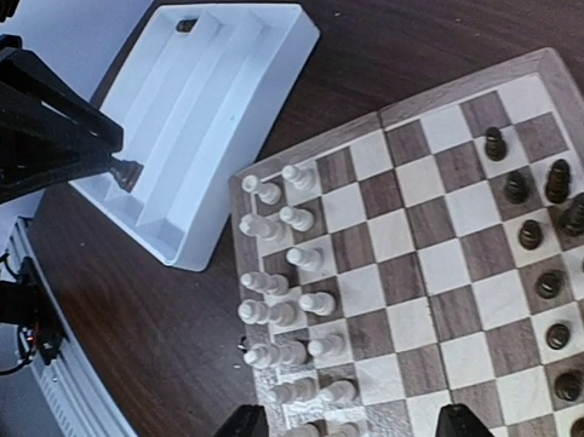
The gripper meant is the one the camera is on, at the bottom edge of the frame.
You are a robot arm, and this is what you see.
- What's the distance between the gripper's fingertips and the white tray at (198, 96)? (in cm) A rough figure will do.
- Estimated at 38 cm.
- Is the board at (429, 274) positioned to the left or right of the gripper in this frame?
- Hmm, right.
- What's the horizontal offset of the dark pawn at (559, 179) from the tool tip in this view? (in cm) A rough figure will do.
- From here, 12 cm to the right.
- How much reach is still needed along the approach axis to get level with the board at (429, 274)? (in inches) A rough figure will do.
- Close to 6 in.
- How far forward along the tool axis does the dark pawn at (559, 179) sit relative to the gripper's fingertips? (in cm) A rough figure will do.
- It's 13 cm.
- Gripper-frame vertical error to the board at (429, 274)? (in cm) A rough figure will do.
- The TCP, moving up or down in the gripper's own frame to center on the board at (429, 274), needs to go 5 cm down.
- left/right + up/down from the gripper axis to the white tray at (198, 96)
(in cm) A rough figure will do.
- It's 15 cm to the left and 3 cm up in the gripper's frame.
